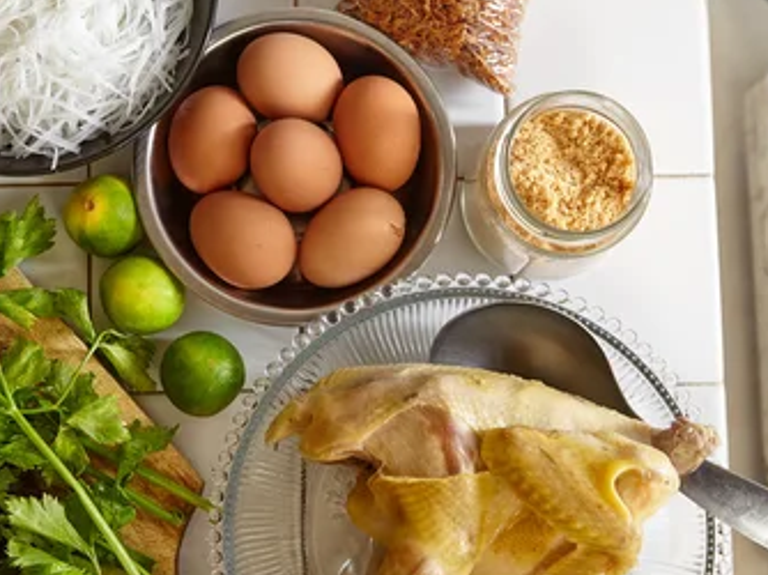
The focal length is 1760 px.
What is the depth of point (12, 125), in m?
0.816
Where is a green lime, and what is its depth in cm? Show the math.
Location: (201, 373)
Edge pixels: (201, 332), (201, 417)
Apparent size = 417 − 332 = 85 px
Real size ≈ 4.1 cm
Distance = focal length × real size / apparent size = 1760 × 4.1 / 85 = 84.9 cm
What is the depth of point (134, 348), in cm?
85.4
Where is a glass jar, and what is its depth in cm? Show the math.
Location: (527, 228)
Edge pixels: (484, 254), (633, 118)
Apparent size = √((633 − 484)² + (254 − 118)²) = 202 px
Real size ≈ 9.4 cm
Distance = focal length × real size / apparent size = 1760 × 9.4 / 202 = 81.9 cm
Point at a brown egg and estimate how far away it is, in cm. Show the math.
Location: (378, 132)
Edge pixels: (366, 77), (389, 189)
Apparent size = √((389 − 366)² + (189 − 77)²) = 114 px
Real size ≈ 5.4 cm
Distance = focal length × real size / apparent size = 1760 × 5.4 / 114 = 83.4 cm
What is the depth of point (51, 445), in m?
0.803
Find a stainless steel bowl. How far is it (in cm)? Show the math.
Location: (412, 196)
Edge pixels: (171, 270), (424, 72)
Apparent size = √((424 − 171)² + (270 − 72)²) = 321 px
Real size ≈ 15.4 cm
Distance = focal length × real size / apparent size = 1760 × 15.4 / 321 = 84.4 cm
